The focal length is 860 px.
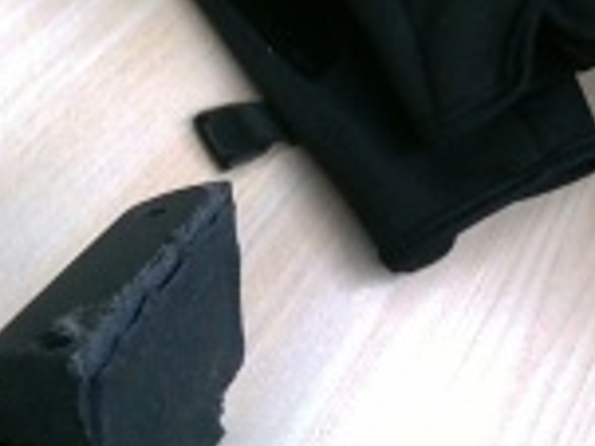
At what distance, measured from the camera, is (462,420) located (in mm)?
186

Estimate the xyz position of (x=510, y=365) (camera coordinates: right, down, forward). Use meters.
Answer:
(0.050, 0.033, 0.196)

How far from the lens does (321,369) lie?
7.03 inches

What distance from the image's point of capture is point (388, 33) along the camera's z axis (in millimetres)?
177

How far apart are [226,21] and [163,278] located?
12.4cm

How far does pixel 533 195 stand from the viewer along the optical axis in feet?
0.703

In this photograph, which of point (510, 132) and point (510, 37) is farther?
point (510, 132)

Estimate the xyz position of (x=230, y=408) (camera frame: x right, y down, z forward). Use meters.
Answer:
(-0.012, 0.035, 0.168)

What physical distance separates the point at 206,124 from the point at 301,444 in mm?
68

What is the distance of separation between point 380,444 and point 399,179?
0.056m

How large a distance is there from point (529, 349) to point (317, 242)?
0.058m

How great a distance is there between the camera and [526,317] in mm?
204

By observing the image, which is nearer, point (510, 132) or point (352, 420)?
point (352, 420)

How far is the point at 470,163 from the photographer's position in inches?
7.65

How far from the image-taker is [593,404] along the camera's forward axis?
0.201 m

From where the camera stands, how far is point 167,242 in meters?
0.083

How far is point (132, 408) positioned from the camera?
0.243 feet

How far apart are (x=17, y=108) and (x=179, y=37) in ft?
0.126

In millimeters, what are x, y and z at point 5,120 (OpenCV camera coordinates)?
(-53, -20, 173)

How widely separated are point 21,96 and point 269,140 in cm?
4.9
